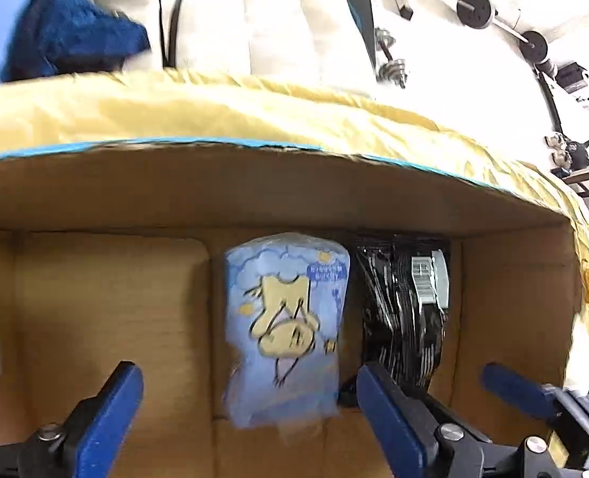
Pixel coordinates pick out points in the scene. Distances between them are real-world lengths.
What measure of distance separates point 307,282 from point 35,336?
155 millimetres

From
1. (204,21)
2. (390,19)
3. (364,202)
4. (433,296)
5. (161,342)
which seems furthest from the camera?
(390,19)

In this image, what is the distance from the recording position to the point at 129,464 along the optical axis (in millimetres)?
143

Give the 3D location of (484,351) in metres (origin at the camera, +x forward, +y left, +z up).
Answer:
(0.203, -0.144, -0.077)

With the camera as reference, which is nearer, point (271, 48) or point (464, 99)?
point (271, 48)

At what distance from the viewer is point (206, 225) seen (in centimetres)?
16.9

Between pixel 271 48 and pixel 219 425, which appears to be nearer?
pixel 219 425

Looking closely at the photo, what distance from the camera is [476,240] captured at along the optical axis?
0.729ft

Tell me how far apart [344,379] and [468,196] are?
5.23 inches

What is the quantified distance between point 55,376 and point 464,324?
0.28 meters

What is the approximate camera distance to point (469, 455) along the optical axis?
0.06 m

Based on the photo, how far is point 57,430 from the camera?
58 mm

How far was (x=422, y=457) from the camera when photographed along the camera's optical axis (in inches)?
2.58

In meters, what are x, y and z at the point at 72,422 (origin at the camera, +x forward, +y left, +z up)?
(0.063, 0.059, -0.049)

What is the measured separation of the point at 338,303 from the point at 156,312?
0.10m

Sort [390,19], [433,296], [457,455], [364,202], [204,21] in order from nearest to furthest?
[457,455]
[364,202]
[433,296]
[204,21]
[390,19]

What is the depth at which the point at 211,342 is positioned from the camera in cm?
16.9

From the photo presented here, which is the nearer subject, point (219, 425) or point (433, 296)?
point (219, 425)

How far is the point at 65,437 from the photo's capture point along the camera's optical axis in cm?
5.6

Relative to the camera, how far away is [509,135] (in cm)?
145.2

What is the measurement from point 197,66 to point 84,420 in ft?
1.89

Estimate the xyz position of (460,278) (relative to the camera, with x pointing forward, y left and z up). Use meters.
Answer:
(0.234, -0.132, -0.028)

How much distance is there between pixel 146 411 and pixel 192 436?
0.03 metres
